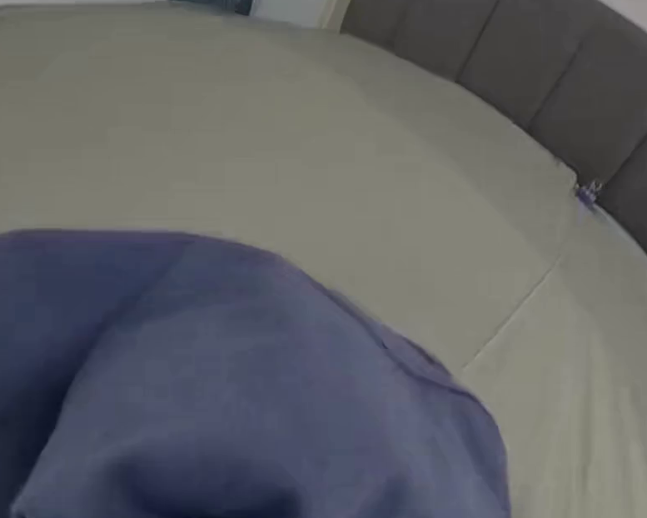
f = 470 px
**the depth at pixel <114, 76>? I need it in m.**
0.393 meters

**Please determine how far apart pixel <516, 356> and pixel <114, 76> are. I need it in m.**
0.394 meters

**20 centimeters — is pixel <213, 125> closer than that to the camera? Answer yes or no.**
no

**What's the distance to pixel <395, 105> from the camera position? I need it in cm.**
59.3 centimeters

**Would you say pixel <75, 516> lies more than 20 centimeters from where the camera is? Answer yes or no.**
no

